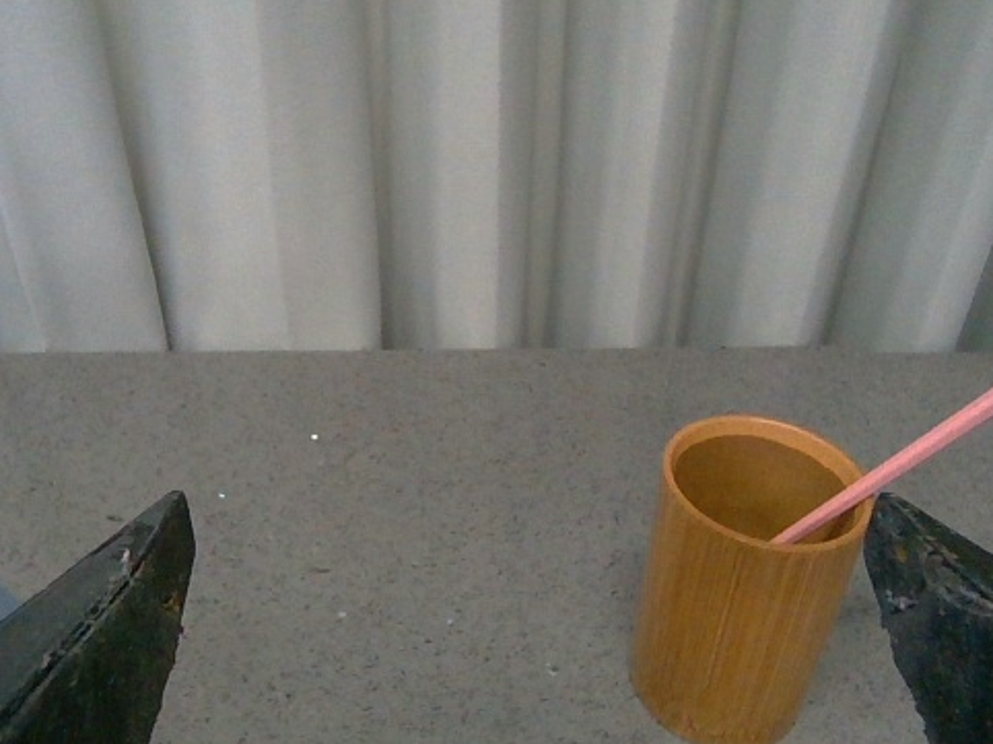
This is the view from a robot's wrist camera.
The round orange-brown wooden holder at pixel (740, 609): how far in front of the fingers, along the direction the hand points?
14.9 cm

Relative to where the hand is now, is the round orange-brown wooden holder at pixel (740, 609) left or right?
right

tell me up or down in the wrist image to point at the round orange-brown wooden holder at pixel (740, 609)
down

Advance the TCP 9.2 cm along its approach direction: would it remain short of the thin pink plastic chopstick at pixel (905, 458)? Return a boolean.
true

